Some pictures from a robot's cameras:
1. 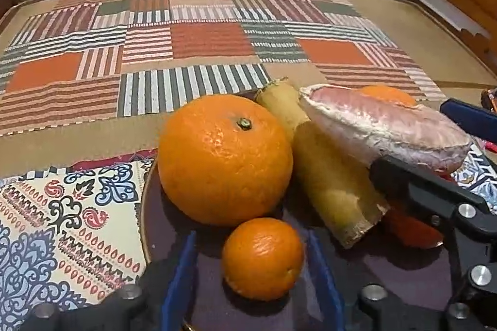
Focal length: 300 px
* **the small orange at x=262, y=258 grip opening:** 3.6 centimeters
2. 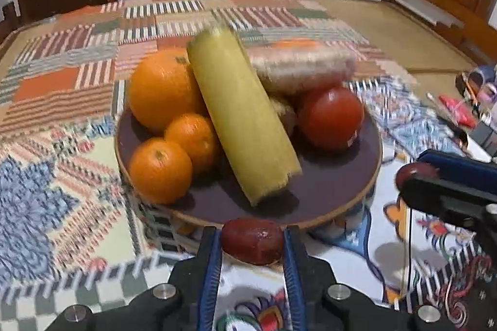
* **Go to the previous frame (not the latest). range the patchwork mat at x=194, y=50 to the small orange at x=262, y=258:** 59.4 centimeters
